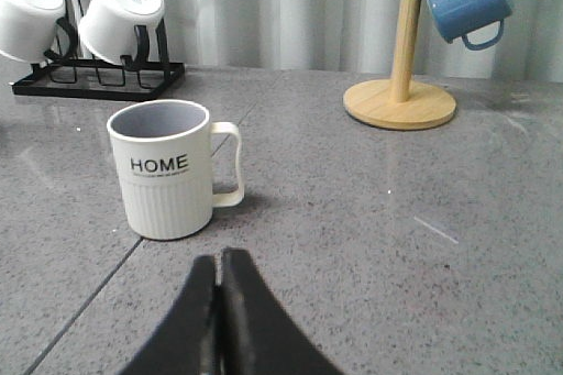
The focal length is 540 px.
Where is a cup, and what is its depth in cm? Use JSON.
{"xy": [173, 208], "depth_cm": 43.3}
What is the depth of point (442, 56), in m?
0.755
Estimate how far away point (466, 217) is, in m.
0.453
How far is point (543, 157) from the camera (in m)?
0.530
